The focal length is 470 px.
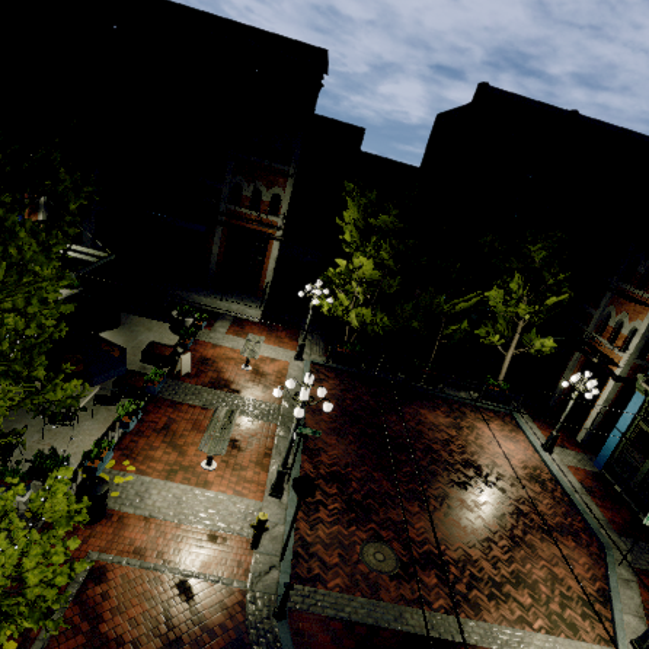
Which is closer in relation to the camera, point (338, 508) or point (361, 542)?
point (361, 542)

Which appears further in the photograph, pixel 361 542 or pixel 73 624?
pixel 361 542

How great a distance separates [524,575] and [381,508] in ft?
13.4

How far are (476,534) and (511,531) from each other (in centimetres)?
134

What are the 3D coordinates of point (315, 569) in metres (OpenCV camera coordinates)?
(-0.23, 5.66, 10.48)

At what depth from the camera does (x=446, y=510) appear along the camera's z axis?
541 inches

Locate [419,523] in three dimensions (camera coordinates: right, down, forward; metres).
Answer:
(2.69, 5.62, 12.89)

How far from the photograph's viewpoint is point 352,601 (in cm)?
994

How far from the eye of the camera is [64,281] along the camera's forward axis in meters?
5.87

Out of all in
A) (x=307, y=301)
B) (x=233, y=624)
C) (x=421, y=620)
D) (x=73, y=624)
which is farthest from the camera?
(x=307, y=301)

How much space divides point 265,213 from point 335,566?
17791 millimetres

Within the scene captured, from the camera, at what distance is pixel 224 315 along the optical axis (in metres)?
23.1

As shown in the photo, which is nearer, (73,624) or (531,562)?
(73,624)

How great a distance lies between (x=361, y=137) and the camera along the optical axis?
29.6 metres

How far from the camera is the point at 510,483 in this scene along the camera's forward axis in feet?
52.5

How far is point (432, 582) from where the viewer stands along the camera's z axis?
36.1 feet

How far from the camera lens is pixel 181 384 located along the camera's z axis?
1608cm

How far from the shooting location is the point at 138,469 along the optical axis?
38.8ft

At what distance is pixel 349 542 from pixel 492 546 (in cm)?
432

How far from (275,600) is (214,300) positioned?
16044mm

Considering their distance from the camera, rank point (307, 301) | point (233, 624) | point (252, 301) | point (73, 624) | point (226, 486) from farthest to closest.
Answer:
point (307, 301) → point (252, 301) → point (226, 486) → point (233, 624) → point (73, 624)

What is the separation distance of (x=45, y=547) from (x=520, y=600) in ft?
35.2

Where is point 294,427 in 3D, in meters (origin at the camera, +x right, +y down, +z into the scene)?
(-0.75, 2.56, 11.50)
